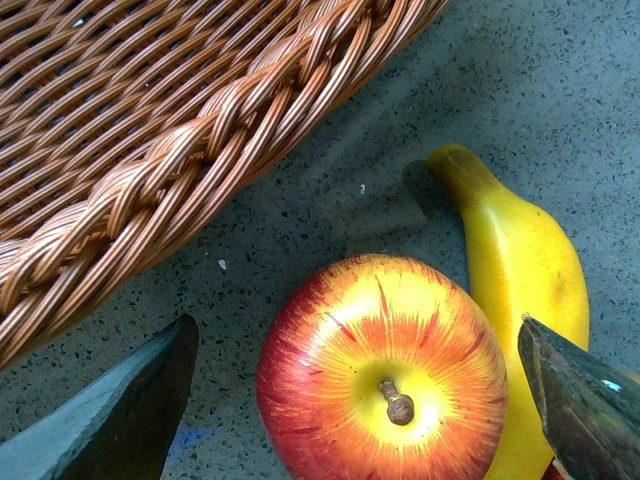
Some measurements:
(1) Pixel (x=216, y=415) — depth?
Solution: about 15.2 centimeters
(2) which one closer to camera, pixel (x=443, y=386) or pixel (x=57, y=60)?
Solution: pixel (x=443, y=386)
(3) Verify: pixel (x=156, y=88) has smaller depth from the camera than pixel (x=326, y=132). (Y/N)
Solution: Y
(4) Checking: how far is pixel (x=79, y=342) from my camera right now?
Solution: about 14.3 centimeters
